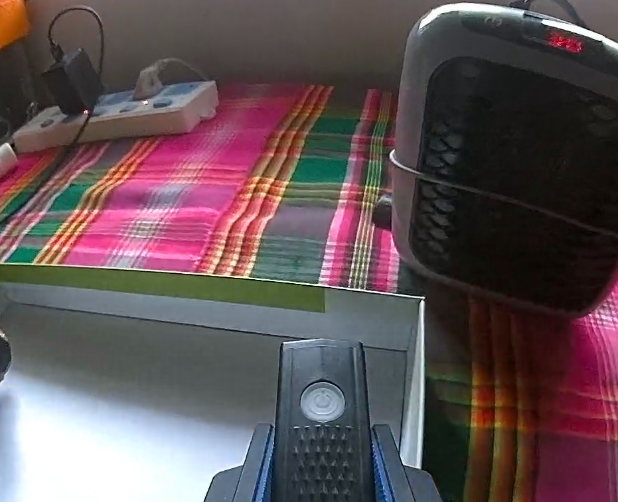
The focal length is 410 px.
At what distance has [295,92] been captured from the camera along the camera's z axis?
0.408 m

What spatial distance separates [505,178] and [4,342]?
222 millimetres

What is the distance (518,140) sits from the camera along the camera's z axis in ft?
0.432

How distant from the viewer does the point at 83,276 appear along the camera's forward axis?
175mm

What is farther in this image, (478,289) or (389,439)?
(478,289)

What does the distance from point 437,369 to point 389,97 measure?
1.023 feet

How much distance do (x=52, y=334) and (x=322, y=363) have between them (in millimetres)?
156

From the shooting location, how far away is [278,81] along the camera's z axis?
18.39 inches

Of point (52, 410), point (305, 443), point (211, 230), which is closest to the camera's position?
point (305, 443)

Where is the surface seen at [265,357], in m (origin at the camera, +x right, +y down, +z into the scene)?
(-0.019, 0.045, 0.168)

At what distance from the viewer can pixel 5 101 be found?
44.6 cm

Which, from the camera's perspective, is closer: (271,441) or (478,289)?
(271,441)

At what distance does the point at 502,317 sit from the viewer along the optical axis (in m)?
0.180

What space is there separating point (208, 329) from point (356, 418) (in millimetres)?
95

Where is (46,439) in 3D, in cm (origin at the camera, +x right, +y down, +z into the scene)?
(-12.0, 7.8, 14.1)

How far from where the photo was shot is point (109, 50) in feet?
1.525

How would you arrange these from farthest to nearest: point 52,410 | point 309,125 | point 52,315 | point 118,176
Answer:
1. point 309,125
2. point 118,176
3. point 52,315
4. point 52,410

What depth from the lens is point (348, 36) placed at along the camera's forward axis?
1.379 feet

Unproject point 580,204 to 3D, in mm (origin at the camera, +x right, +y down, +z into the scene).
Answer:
(102, -23, 131)

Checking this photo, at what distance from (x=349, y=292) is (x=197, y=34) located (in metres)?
0.442

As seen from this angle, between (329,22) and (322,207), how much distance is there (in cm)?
28.9

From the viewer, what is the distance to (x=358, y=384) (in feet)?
0.375

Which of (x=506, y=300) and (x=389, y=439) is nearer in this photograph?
(x=389, y=439)
